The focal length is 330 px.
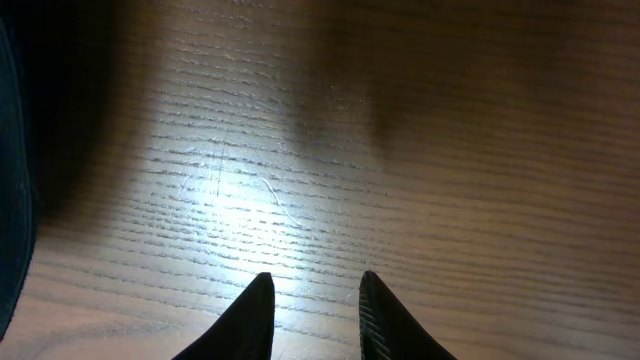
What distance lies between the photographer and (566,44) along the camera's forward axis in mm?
113

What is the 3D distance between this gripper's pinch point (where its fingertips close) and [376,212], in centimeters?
5.3

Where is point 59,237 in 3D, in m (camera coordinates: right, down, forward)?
(-0.113, 0.026, 0.141)

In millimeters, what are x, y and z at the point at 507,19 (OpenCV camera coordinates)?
(65, -55, 110)

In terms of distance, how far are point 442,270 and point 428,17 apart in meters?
0.106

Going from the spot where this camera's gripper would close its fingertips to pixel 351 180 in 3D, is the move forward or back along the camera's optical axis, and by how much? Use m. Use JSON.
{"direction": "forward", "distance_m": 0.037}

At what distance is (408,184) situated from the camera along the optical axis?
0.132m

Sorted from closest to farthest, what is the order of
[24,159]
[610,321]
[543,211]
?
1. [24,159]
2. [543,211]
3. [610,321]

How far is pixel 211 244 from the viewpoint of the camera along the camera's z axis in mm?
142

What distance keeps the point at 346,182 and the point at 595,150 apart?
0.326 ft

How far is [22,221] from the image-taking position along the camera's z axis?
0.383 feet

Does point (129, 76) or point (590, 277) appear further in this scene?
point (590, 277)

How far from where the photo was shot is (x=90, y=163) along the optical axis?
0.128 meters

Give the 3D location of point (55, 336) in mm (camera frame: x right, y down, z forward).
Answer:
(-131, 79, 162)

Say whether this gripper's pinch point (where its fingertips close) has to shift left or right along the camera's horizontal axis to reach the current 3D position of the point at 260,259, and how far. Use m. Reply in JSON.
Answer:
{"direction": "left", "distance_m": 0.025}

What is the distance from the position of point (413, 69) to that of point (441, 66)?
1.0cm

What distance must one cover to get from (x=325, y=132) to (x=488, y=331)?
13.1cm

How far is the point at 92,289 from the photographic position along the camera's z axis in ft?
0.495

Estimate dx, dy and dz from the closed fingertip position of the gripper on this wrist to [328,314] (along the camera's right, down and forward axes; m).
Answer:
(0.006, 0.031, 0.062)

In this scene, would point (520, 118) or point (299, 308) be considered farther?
point (299, 308)

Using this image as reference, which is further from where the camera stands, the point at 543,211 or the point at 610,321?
the point at 610,321

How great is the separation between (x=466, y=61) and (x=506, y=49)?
0.047 feet

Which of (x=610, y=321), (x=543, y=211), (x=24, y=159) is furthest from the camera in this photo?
(x=610, y=321)

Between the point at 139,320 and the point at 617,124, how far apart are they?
0.224m

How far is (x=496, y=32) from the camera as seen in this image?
0.112 metres

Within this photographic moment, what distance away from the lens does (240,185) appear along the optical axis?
5.20 inches

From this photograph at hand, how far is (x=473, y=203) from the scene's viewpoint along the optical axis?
135 millimetres
